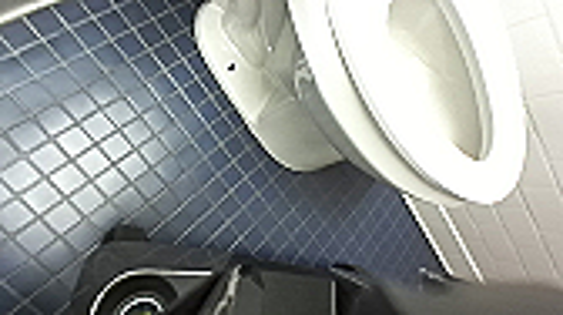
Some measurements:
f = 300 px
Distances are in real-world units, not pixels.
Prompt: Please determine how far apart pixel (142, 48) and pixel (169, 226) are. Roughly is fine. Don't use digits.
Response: forty centimetres

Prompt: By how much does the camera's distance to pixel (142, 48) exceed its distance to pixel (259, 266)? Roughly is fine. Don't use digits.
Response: thirteen centimetres

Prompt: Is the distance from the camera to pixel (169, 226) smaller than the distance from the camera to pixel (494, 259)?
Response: yes

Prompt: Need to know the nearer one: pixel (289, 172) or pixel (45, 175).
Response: pixel (45, 175)

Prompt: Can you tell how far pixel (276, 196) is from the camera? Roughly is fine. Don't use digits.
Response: seventy-nine centimetres

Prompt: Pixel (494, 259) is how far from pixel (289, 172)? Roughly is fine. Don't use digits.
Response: seventy-five centimetres

